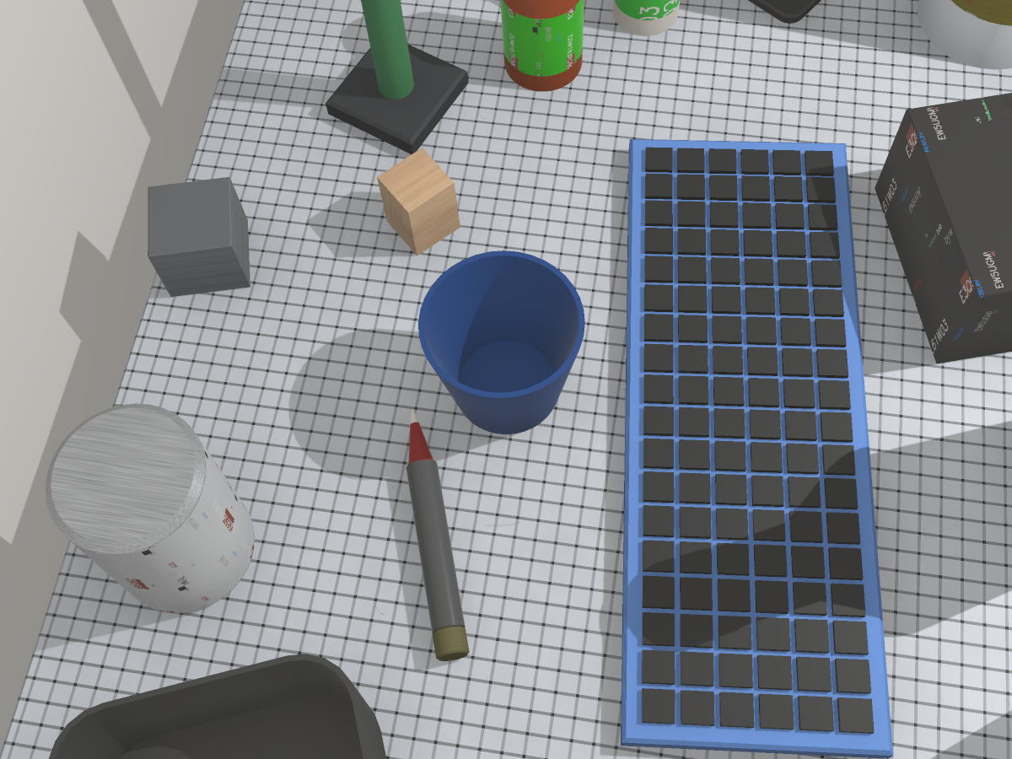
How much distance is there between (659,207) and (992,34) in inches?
9.27

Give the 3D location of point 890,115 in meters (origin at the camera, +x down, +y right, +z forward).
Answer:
(-0.164, 0.239, 0.769)

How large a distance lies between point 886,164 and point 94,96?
47.6cm

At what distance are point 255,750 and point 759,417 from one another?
312 mm

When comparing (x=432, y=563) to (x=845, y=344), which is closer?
(x=432, y=563)

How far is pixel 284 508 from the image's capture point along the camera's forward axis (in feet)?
2.21

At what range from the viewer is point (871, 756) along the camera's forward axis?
60.0 cm

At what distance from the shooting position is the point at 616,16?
2.638 feet

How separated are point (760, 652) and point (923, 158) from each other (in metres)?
0.28

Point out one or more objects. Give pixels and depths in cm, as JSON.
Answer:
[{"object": "can", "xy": [150, 508], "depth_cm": 55.8}, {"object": "block", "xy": [419, 201], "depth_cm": 69.9}]

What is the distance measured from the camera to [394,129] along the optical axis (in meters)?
0.76

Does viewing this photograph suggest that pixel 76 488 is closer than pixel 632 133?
Yes

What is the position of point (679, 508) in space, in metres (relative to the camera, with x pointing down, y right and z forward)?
(0.068, 0.091, 0.649)

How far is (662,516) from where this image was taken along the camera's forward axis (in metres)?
0.64

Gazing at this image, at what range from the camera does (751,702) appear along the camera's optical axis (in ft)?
1.98

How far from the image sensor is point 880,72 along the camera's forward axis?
783 mm

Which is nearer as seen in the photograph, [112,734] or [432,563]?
[112,734]

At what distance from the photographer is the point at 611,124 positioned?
30.48 inches
